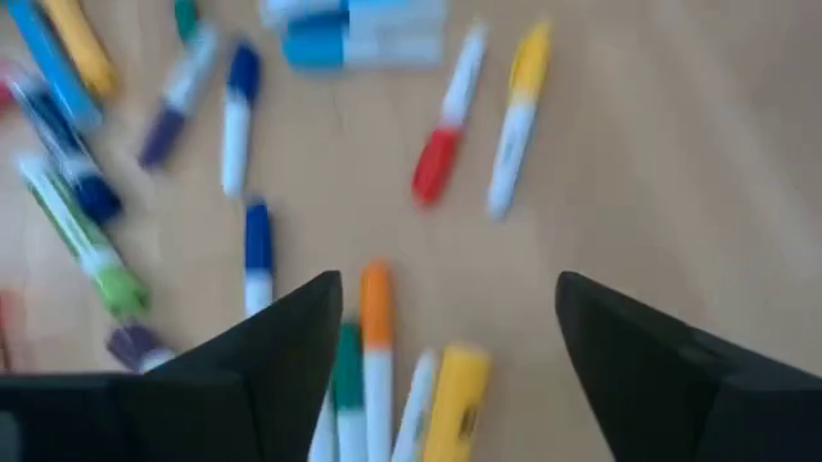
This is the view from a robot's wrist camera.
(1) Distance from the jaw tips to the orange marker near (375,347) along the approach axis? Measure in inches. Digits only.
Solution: 2.0
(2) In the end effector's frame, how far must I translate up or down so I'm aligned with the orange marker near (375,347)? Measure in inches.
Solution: down: 2.0
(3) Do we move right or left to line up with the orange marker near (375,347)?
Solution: left
